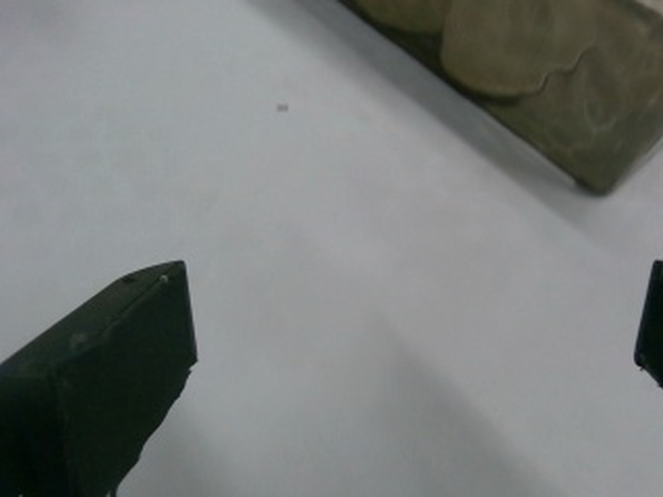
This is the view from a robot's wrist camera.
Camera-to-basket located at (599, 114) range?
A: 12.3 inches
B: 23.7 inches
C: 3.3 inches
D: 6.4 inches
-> D
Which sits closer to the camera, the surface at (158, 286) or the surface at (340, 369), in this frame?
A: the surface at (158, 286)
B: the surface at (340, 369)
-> A
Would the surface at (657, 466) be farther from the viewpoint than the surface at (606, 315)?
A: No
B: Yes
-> A
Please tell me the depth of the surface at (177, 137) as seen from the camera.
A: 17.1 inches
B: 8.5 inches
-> B
